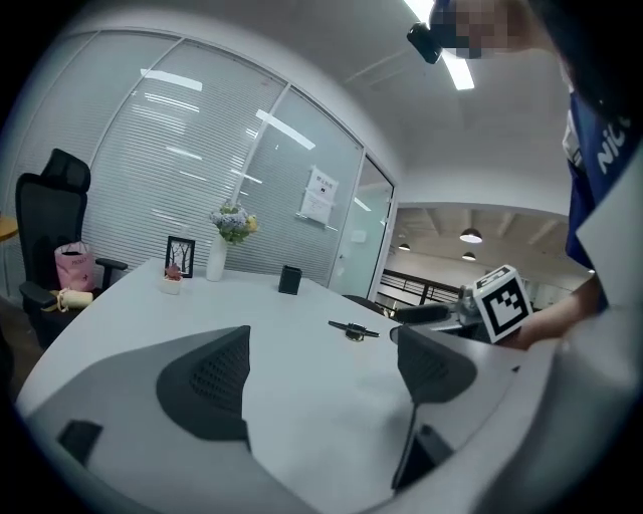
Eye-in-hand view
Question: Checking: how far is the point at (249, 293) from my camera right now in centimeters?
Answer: Around 55.1 cm

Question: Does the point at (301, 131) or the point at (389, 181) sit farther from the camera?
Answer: The point at (389, 181)

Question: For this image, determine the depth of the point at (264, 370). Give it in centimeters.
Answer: Around 21.8 cm

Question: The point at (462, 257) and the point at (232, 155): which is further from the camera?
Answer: The point at (462, 257)

